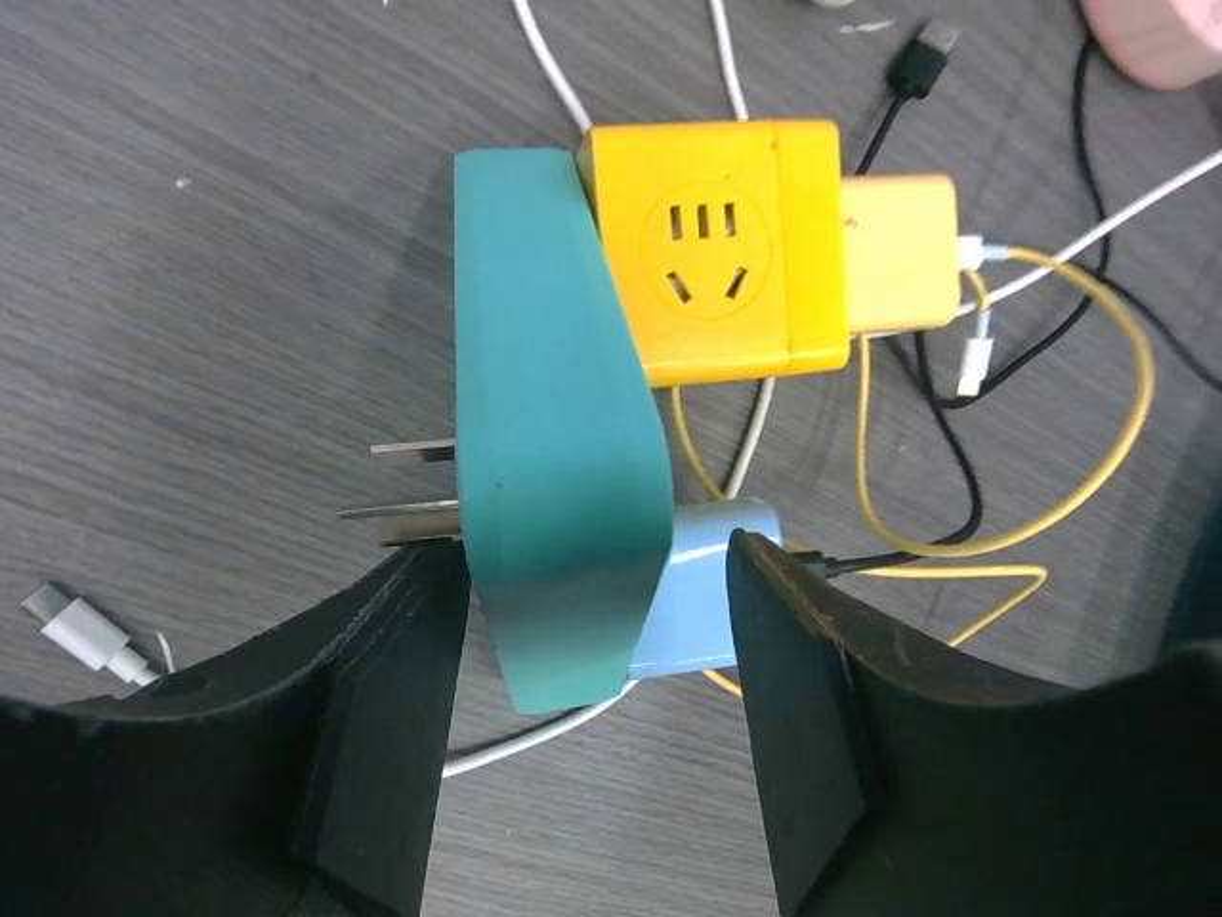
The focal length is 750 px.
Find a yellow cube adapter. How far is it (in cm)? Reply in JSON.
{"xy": [718, 214], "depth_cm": 16.8}
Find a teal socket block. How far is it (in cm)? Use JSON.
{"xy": [566, 491], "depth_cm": 10.9}
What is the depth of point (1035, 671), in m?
0.310
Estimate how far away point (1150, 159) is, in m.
0.311
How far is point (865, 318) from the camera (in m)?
0.198
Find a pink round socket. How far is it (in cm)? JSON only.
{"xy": [1165, 42], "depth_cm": 27.7}
